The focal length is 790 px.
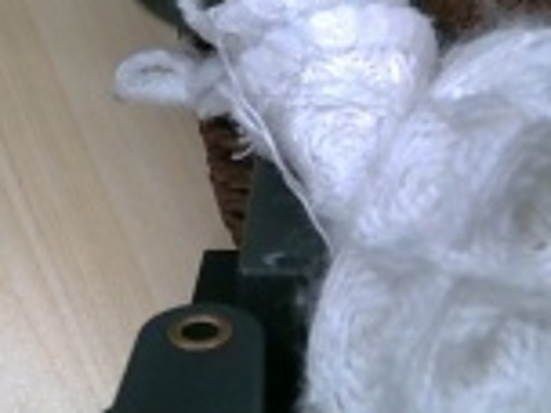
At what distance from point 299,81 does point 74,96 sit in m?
0.179

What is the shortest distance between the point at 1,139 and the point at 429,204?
19.3 centimetres

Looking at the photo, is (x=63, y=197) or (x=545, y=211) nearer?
(x=545, y=211)

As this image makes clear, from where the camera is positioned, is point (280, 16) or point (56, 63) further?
point (56, 63)

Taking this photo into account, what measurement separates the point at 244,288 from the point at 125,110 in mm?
165

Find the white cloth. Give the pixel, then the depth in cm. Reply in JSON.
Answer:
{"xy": [480, 259], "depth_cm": 6.8}

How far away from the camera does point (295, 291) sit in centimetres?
8.2

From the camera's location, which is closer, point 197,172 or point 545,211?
point 545,211

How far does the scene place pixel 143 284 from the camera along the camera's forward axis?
20.9cm

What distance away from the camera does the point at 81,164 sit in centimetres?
23.0

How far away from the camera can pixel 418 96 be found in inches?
2.94

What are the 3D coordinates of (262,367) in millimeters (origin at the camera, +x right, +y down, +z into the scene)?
(-1, 14, 71)

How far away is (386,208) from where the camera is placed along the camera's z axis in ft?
0.235

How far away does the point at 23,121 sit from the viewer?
0.239 meters

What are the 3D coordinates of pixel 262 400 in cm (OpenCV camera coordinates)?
(-0.1, 1.6, 6.7)

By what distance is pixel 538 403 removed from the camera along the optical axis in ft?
0.209

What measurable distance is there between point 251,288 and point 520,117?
33 mm

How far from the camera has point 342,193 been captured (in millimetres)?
75
